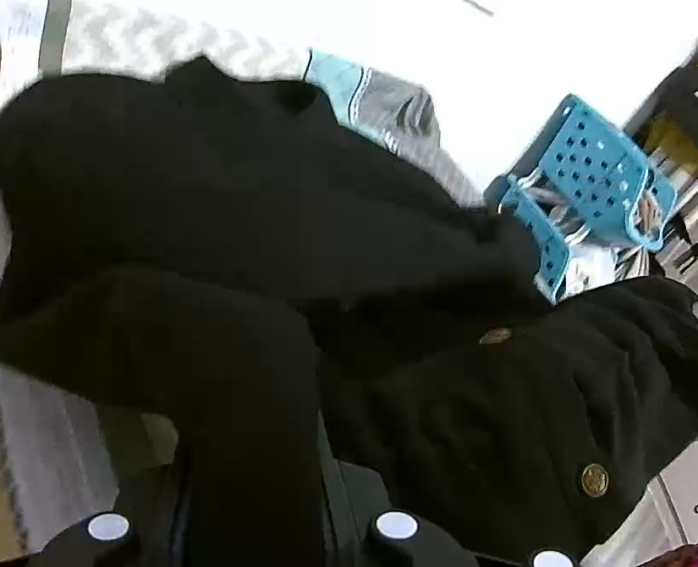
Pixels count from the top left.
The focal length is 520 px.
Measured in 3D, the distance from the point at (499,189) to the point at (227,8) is 736 mm.
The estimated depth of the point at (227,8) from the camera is 474 mm.
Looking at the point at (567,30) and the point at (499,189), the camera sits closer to the point at (567,30).
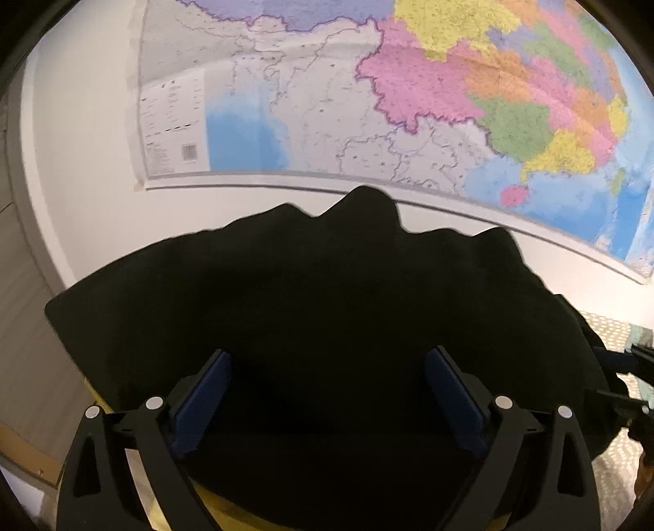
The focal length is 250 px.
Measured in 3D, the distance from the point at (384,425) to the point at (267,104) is 294 mm.
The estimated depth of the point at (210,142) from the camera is 254 mm.
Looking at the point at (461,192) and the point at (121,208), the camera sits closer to the point at (461,192).
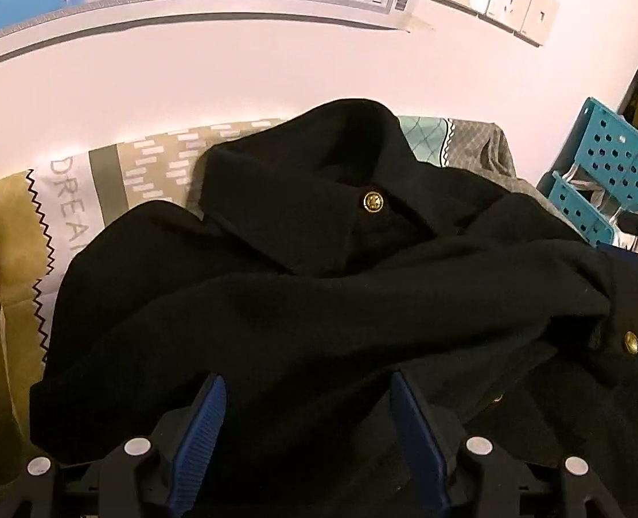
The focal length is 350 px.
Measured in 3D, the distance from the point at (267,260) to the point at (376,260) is 66 mm.
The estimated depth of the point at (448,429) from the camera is 80 mm.
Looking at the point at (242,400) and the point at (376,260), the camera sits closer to the point at (242,400).
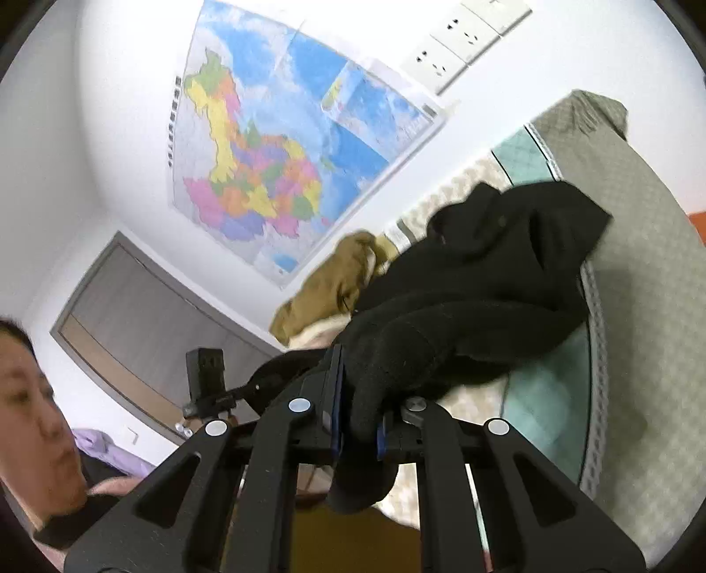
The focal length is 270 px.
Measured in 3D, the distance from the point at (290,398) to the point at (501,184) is 484 mm.
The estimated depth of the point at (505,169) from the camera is 400 mm.
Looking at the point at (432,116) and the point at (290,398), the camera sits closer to the point at (290,398).
